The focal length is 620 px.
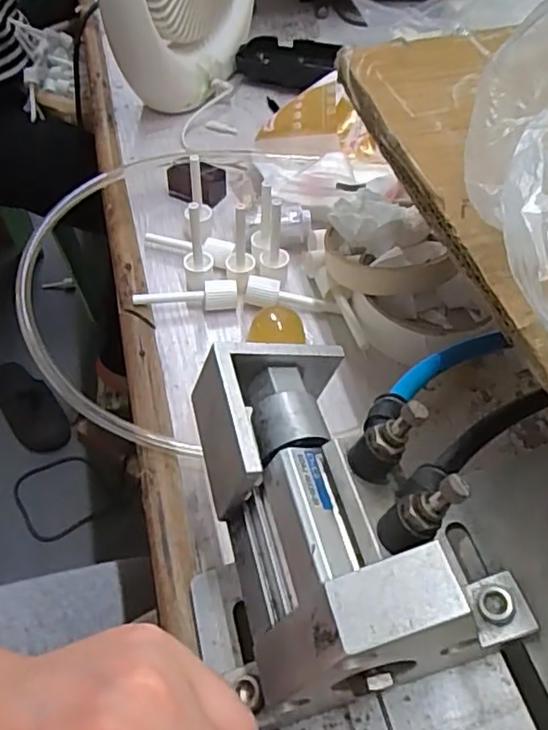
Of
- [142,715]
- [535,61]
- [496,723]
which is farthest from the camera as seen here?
[496,723]

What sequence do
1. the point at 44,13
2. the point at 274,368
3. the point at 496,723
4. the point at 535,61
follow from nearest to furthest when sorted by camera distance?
the point at 535,61, the point at 496,723, the point at 274,368, the point at 44,13

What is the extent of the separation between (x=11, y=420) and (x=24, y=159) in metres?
0.496

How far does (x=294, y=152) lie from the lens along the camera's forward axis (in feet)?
1.501

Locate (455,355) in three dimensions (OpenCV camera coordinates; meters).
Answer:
(0.075, -0.005, 0.262)

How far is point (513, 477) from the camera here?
257mm

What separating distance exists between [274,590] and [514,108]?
0.179 m

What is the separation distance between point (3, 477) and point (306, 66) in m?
0.894

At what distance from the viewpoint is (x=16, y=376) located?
1148 millimetres

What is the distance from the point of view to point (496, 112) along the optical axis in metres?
0.200

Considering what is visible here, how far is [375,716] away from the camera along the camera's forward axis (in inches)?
8.95

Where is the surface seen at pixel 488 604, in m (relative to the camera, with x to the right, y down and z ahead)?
(0.071, 0.079, 0.219)

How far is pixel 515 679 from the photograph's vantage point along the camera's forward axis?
0.222 metres

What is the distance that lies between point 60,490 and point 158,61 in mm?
839

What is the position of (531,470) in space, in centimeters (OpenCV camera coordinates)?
(10.1, 4.1, 25.6)

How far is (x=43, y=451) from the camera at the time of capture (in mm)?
1129

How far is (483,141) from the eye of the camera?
20.2cm

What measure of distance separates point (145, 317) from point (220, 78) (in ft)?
0.889

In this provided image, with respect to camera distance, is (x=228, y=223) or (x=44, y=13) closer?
(x=228, y=223)

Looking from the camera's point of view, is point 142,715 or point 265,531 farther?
point 265,531

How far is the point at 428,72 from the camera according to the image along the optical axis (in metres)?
0.305

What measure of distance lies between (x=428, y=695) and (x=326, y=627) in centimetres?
6.7

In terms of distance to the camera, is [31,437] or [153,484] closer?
[153,484]
